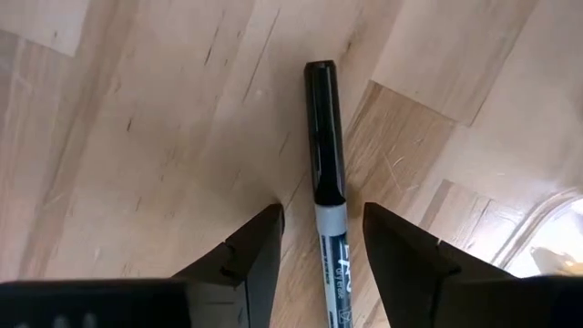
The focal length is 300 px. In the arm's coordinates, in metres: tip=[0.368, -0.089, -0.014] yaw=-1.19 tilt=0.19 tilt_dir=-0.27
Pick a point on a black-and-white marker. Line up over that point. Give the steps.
Black-and-white marker: at (327, 195)
Spot straight below the gripper: (325, 214)
Gap right in the image: about -0.003 m
Gap up in the image: about 0.011 m
Image right, in the arm's axes = (cos(yaw), sin(yaw)) = (cos(-1.19), sin(-1.19)) = (0.372, -0.928)
Image up, in the arm's axes = (-sin(yaw), cos(yaw)) = (0.928, 0.372)
Move = gap right * image right + gap up * image up = -0.003 * (0.372, -0.928) + 0.011 * (0.928, 0.372) = (0.009, 0.007) m
New position = tip + move = (0.368, -0.089) + (0.009, 0.007) = (0.377, -0.082) m
Distance to move = sqrt(0.009^2 + 0.007^2) = 0.011 m
Lined up before moving (within 0.02 m)? 0.011 < 0.02, so yes
